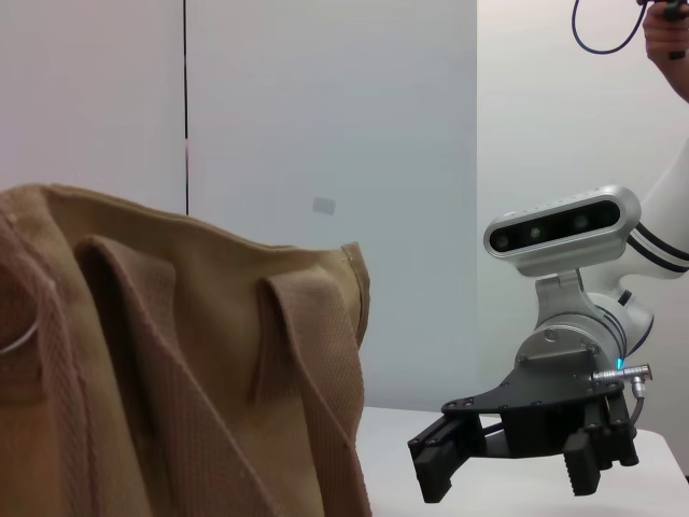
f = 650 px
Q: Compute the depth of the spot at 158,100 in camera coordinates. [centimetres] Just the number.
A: 83.4
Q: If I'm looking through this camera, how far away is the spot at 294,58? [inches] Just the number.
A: 33.5
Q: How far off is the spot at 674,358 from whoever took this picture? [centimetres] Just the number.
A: 154.5
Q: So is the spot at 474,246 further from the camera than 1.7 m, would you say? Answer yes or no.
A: no
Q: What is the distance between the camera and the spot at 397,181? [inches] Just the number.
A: 32.9
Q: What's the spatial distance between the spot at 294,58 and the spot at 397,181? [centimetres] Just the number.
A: 20.9
